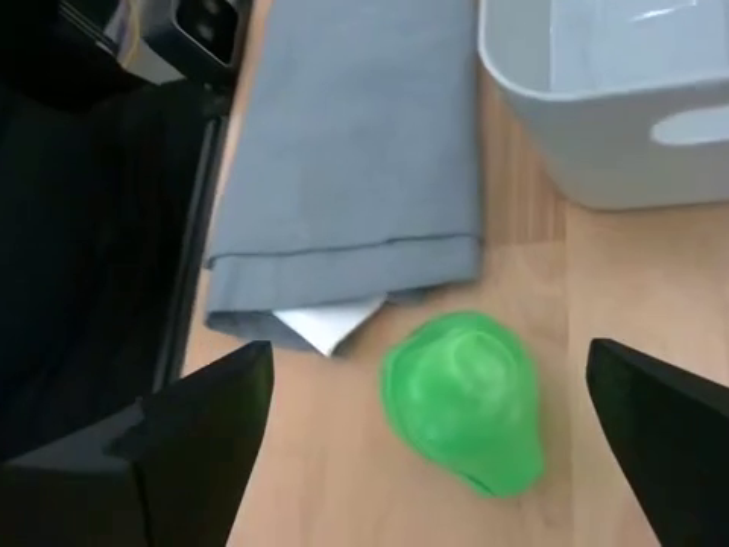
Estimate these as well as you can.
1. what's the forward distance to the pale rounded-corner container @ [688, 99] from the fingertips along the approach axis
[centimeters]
1.9 cm.
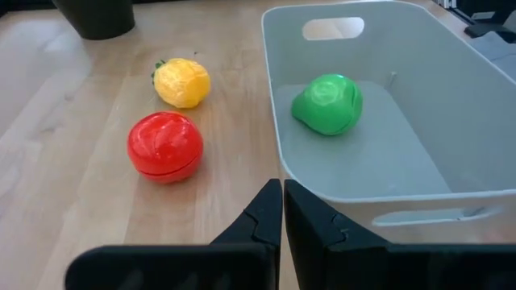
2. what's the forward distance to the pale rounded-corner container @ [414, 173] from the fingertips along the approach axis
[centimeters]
9.0 cm.
